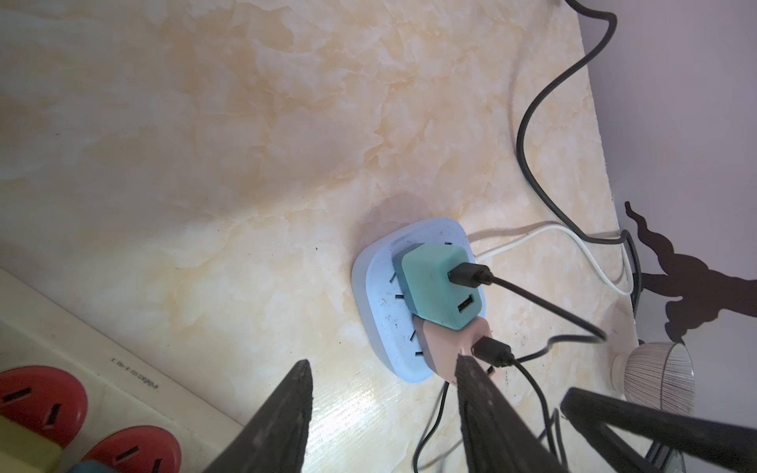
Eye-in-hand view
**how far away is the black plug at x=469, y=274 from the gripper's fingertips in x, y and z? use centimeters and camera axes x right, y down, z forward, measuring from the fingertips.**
(4.7, -2.8, 4.3)

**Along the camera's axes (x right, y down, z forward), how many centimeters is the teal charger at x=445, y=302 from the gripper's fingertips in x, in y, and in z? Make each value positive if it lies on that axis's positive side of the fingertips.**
(3.6, -1.2, 5.2)

